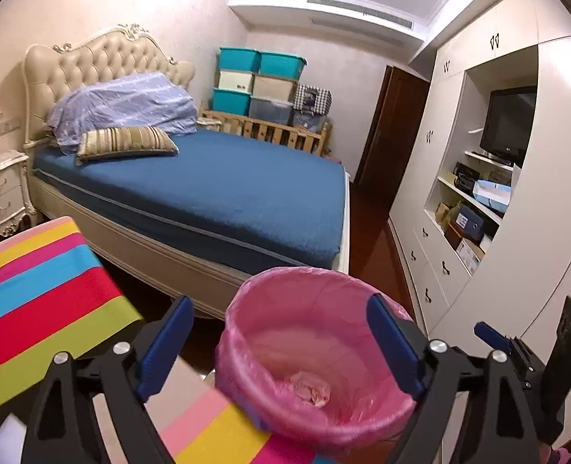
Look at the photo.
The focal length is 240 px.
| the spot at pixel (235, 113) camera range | 2981 mm |
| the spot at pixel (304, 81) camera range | 3345 mm |
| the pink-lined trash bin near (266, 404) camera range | 150 mm |
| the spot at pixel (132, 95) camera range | 1221 mm |
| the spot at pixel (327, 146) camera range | 3568 mm |
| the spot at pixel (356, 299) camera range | 321 mm |
